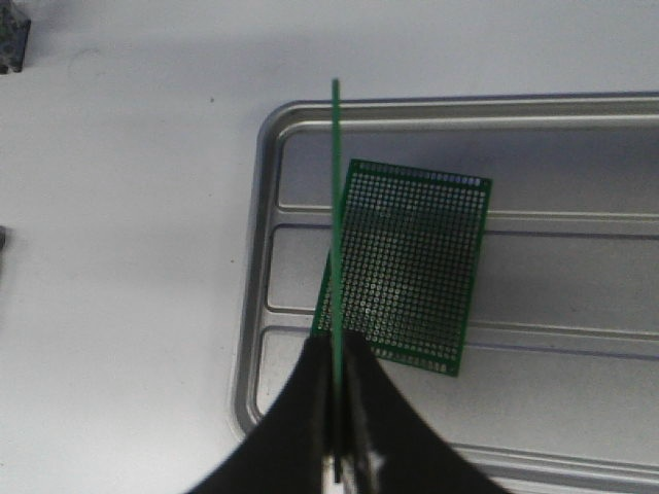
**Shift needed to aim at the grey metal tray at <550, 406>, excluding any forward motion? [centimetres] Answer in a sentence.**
The horizontal and vertical correction to target the grey metal tray at <550, 406> is 7.8 centimetres to the right and 5.3 centimetres down.

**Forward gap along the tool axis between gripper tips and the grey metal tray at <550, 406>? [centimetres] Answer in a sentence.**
The remaining forward travel before the fingers are even with the grey metal tray at <550, 406> is 5.5 centimetres.

